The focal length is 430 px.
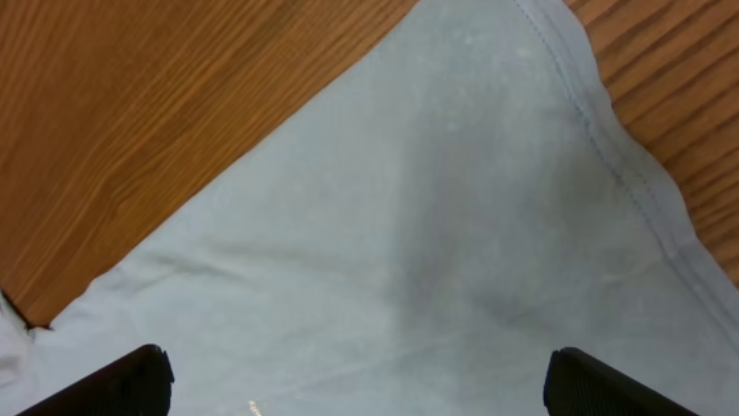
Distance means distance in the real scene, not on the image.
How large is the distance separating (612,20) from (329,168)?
0.464ft

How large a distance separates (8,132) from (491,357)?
376 millimetres

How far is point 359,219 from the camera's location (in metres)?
0.227

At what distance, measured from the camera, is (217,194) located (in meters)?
0.256

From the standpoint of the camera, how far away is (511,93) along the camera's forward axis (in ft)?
0.625

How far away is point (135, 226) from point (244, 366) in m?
0.120

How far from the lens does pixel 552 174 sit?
19.0 centimetres

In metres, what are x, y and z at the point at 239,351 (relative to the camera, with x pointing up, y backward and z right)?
(-0.093, -0.272, -0.084)

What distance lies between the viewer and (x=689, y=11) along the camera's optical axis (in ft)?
0.538

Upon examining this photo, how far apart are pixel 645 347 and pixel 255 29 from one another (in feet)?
0.803

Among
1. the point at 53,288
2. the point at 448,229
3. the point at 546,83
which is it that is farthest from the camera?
the point at 53,288

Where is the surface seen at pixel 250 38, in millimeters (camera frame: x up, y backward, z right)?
(92, -232, -65)

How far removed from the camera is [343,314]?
0.788 feet

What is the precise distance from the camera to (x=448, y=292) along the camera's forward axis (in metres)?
0.217

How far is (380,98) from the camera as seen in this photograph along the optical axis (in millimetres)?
212

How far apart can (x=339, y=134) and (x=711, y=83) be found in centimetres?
15.7

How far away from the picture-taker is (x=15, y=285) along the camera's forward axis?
13.69 inches

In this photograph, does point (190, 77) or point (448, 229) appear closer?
point (448, 229)

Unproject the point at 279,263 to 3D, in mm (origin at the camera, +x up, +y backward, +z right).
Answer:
(-32, -249, -53)

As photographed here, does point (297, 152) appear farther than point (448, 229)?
Yes

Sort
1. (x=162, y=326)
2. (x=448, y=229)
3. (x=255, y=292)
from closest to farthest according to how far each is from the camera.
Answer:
(x=448, y=229), (x=255, y=292), (x=162, y=326)

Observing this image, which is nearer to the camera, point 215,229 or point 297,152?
point 297,152

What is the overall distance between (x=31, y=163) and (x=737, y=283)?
0.431 m
